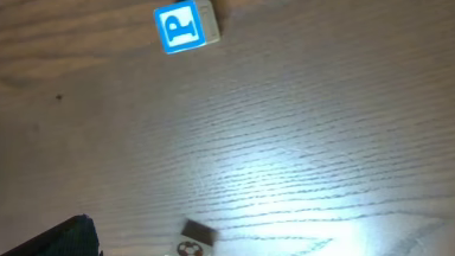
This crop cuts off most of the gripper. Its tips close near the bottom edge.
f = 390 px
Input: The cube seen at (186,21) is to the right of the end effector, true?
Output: No
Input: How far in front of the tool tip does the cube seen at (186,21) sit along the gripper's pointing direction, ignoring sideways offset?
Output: 173 millimetres
